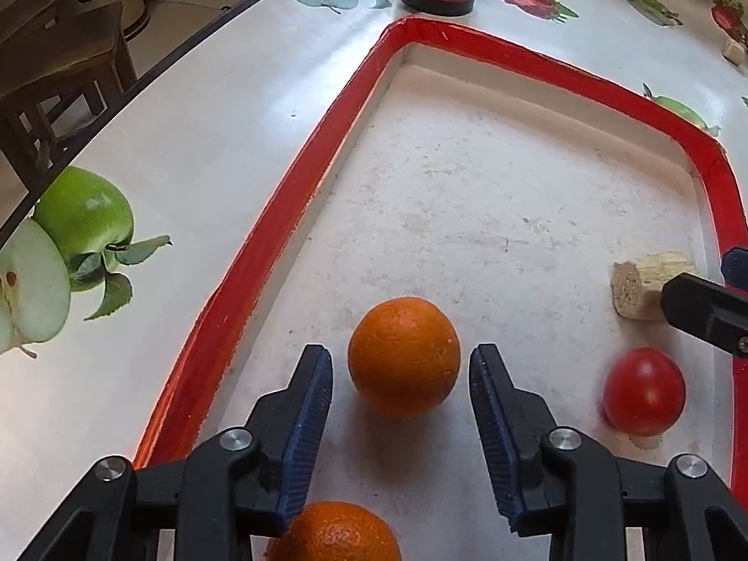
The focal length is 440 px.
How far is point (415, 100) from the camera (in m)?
0.220
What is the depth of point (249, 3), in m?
0.225
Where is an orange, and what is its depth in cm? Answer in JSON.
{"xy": [403, 356], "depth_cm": 11.6}
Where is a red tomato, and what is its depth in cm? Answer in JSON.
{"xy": [642, 400], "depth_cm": 12.3}
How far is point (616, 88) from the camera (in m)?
0.211
